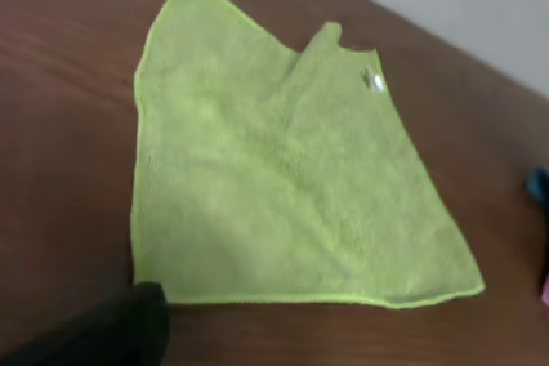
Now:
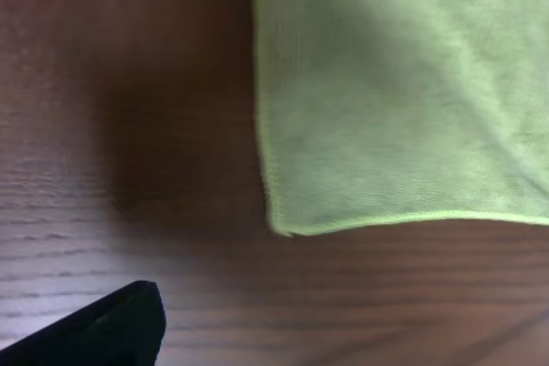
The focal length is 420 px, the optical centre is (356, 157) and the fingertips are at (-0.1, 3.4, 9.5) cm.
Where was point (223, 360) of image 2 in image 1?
out of view
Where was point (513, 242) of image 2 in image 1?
[360, 334]
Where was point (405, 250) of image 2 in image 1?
[259, 331]
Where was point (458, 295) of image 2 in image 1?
out of view
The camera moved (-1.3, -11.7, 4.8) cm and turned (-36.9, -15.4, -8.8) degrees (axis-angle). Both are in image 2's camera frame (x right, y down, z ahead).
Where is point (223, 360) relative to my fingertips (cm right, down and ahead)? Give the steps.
In image 1: out of view, so can't triangulate
Estimated depth ≈ 17.5 cm
Right of the camera = (x − centre x) × depth / focal length = (223 − 356) × 17.5 / 420 = -5.5 cm
Down from the camera = (y − centre y) × depth / focal length = (360 − 157) × 17.5 / 420 = 8.5 cm
From the fingertips = (right, down, depth) − fingertips = (-5.5, 8.5, 17.5) − (-0.1, 3.4, 9.5) = (-5.4, 5.1, 8.0) cm
Between the fingers? no
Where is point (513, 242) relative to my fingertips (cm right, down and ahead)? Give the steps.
In image 1: (360, 334)
Lens distortion: small
Corrected for the turn = (360, 334) rotated by (36.9, 15.4, 8.8) degrees = (470, 60)
Parallax in y = 60 − 242 = -182 px
Pixels from centre = 60 − 157 = -97 px
Depth = (focal length × move down − pixels from centre × move ahead) / parallax = (420 × (-11.7) − (-97) × 4.8) / (-182) = (-4914 − (-465.6)) / (-182) = -4448.4 / (-182) = 24.4 cm
Right of the camera = (x − centre x) × depth / focal length = (513 − 356) × 24.4 / 420 = 9.1 cm
Down from the camera = (y − centre y) × depth / focal length = (242 − 157) × 24.4 / 420 = 4.9 cm
From the fingertips = (right, down, depth) − fingertips = (9.1, 4.9, 24.4) − (-0.1, 3.4, 9.5) = (9.2, 1.5, 14.9) cm
Between the fingers? no
